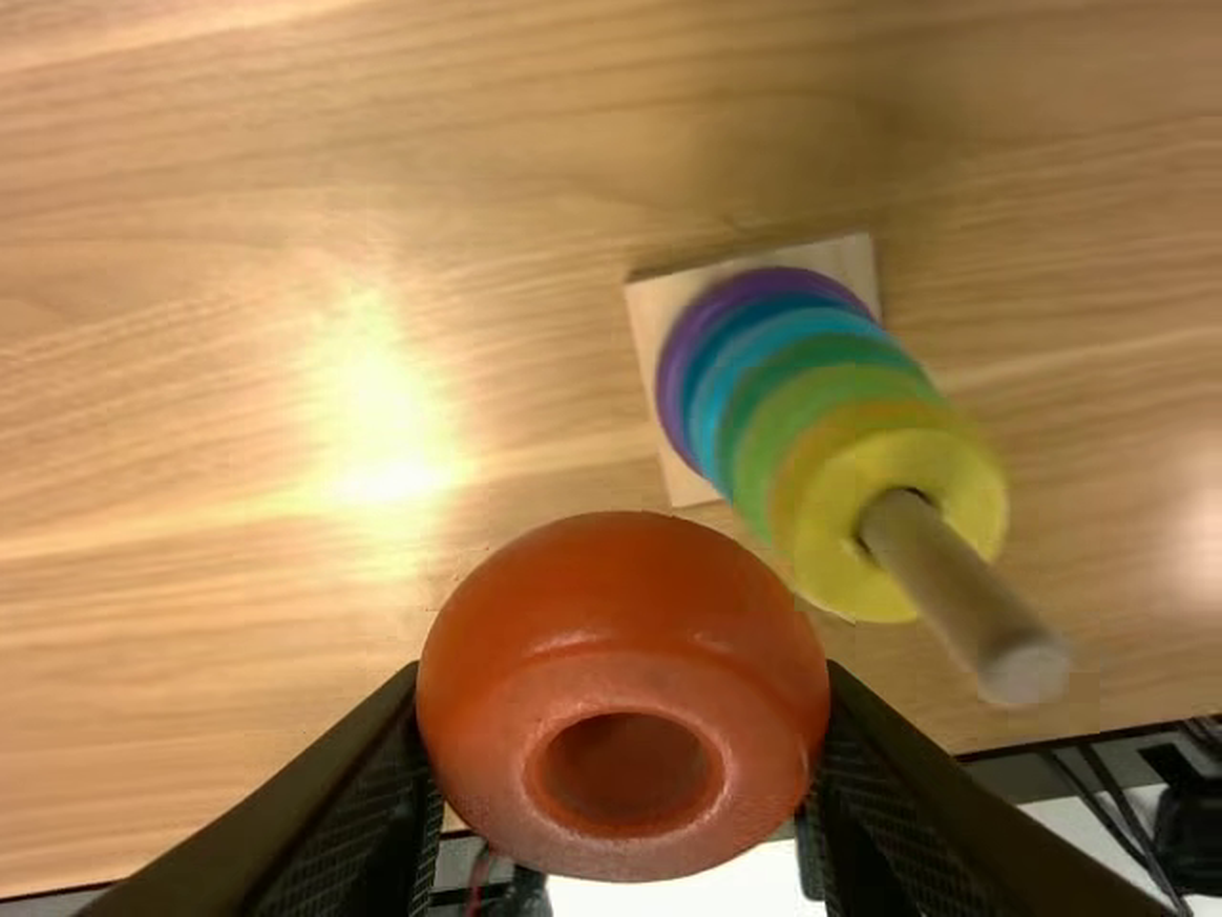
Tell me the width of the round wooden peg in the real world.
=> 0.013m
